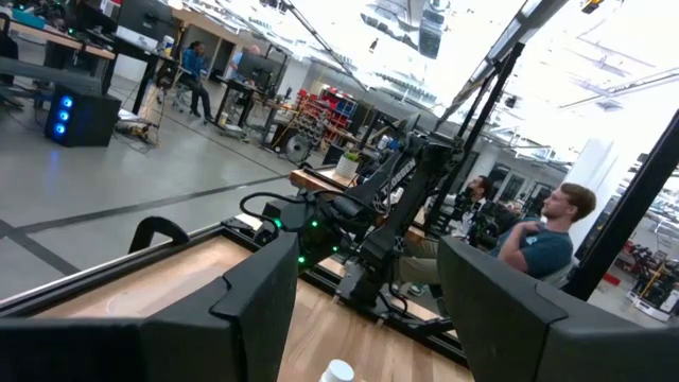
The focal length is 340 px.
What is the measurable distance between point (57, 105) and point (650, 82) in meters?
6.018

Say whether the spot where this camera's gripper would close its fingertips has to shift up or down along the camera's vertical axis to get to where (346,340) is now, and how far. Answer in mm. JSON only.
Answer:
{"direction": "down", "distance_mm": 259}

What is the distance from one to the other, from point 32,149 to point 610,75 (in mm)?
6076

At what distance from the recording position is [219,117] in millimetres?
5423

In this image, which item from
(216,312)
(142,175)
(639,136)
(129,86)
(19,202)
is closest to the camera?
(216,312)

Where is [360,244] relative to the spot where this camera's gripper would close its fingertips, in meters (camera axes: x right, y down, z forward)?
(0.029, 0.089, 0.628)

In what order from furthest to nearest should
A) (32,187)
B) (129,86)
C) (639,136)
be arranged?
1. (129,86)
2. (639,136)
3. (32,187)

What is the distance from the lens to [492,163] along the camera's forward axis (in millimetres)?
5019

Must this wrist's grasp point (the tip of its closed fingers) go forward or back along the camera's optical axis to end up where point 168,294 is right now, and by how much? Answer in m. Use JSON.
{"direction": "forward", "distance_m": 0.450}

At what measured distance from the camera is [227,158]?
4994mm

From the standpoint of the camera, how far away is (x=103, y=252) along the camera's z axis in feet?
6.615

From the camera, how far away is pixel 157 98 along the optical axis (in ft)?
15.826

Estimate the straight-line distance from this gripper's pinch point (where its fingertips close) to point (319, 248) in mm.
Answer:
498

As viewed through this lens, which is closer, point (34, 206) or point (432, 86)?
point (34, 206)

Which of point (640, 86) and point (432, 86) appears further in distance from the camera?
point (432, 86)

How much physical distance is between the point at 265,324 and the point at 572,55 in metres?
5.197

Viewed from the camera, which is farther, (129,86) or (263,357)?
(129,86)

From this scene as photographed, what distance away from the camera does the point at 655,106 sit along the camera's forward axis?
12.502ft

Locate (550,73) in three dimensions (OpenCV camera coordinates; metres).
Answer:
(2.710, -1.563, 4.426)

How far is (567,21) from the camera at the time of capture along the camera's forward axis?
143.01 inches

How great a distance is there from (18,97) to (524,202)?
6.097m

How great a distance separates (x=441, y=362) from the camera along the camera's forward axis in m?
0.716

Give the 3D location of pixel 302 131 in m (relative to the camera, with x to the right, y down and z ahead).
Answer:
(-0.587, -0.951, 5.205)

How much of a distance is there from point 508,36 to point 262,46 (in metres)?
4.100

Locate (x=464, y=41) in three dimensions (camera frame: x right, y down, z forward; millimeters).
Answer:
(1690, -2099, 4714)

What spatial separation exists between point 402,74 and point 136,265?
5.158m

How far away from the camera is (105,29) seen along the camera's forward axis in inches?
132.91
